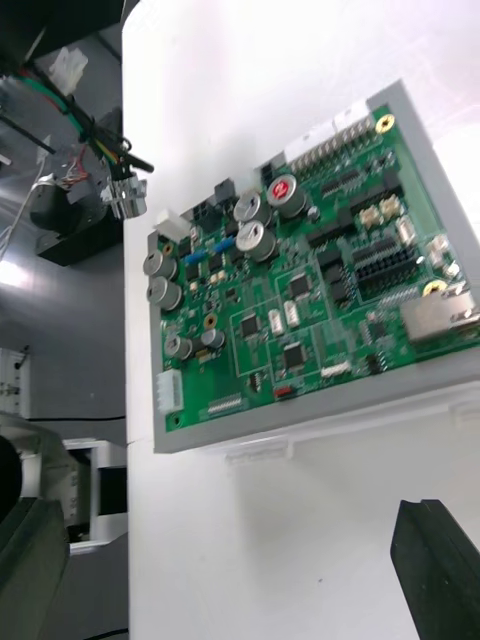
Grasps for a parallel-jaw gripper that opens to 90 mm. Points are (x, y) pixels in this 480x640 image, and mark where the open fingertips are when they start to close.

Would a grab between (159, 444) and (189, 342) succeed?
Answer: No

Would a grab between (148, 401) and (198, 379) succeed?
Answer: Yes

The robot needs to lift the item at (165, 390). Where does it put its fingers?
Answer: [[151, 398], [194, 384]]

